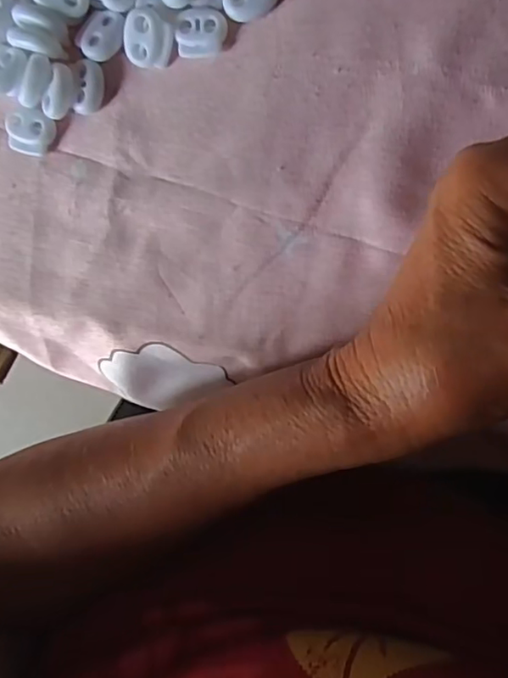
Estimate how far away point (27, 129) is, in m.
0.236
